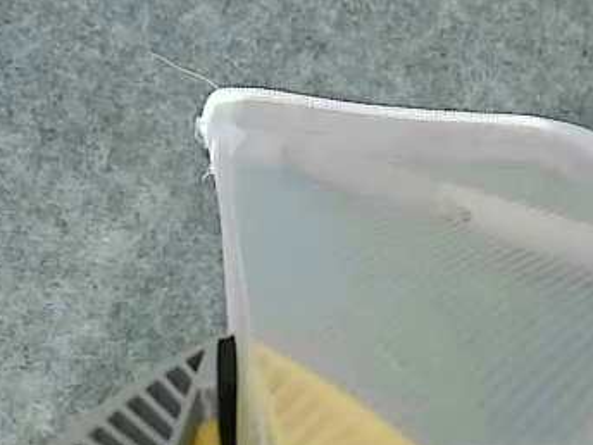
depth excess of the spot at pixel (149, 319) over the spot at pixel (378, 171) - 61 mm
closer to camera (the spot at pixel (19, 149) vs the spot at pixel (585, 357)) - The spot at pixel (585, 357)
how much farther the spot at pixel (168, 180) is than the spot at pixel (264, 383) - 159 mm
